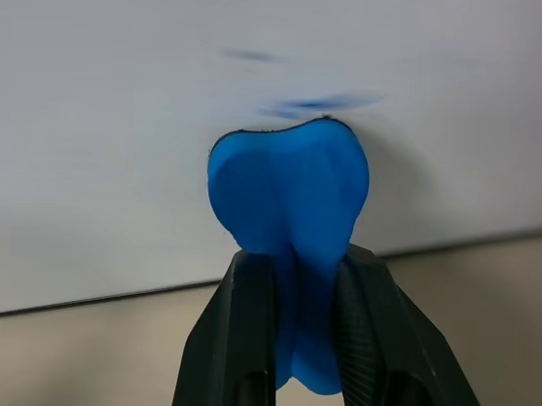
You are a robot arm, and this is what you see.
Query: How far from the camera would you say the spot at pixel column 481, row 48 is? Tell me briefly.
Result: Somewhere near 0.087 m.
Query: Need depth of the spot at pixel column 237, row 130 from the camera. Tell me briefly.
Result: Close to 0.097 m.
Query: Tell me if the spot at pixel column 394, row 350 is nearer to the camera than 0.031 m. (Y/N)
Result: N
Query: Guess how far the spot at pixel column 289, row 80 is from the lens. Tell me briefly.
Result: The spot at pixel column 289, row 80 sits about 0.087 m away.
